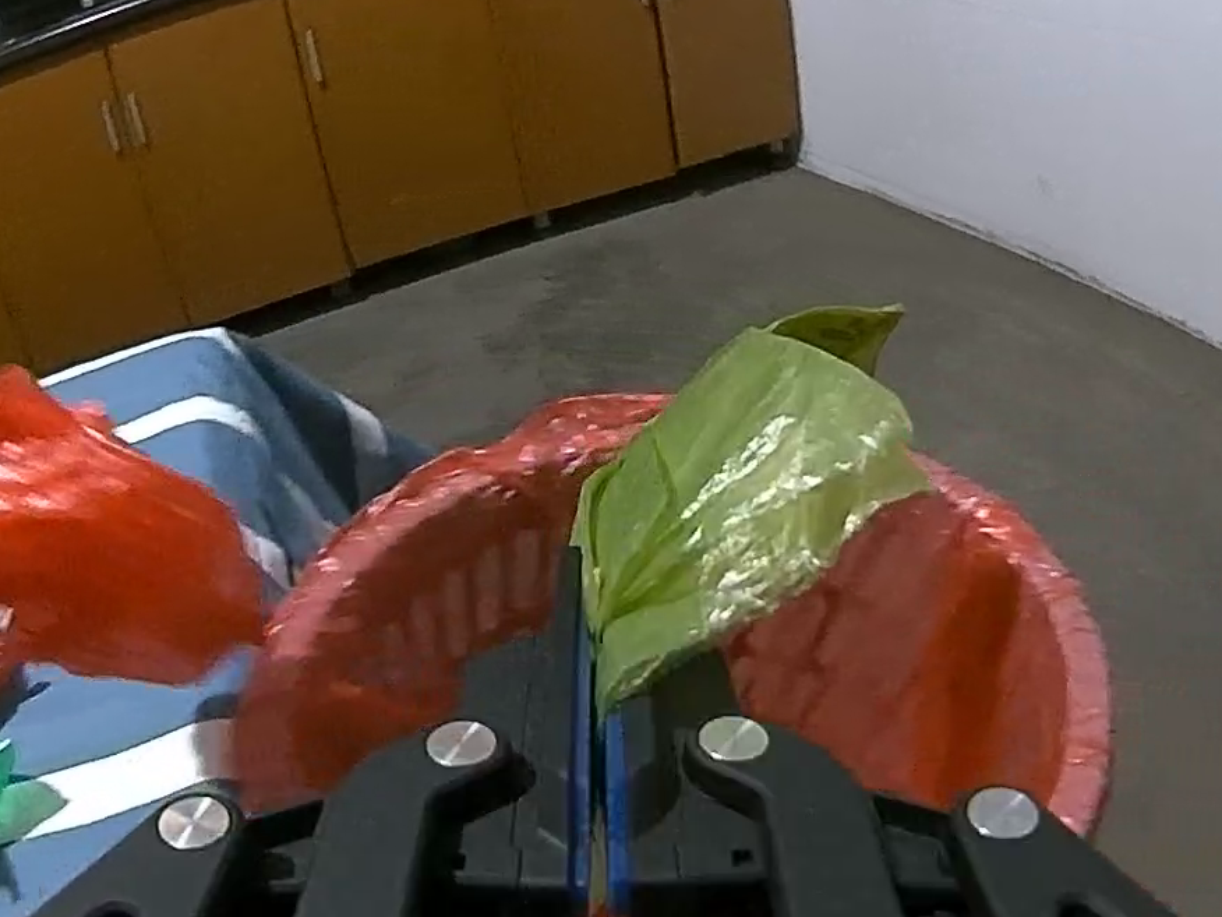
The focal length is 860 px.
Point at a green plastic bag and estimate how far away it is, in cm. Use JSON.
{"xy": [772, 459], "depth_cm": 9.9}
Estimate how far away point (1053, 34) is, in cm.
130.5
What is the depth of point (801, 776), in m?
0.07
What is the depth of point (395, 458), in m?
0.71
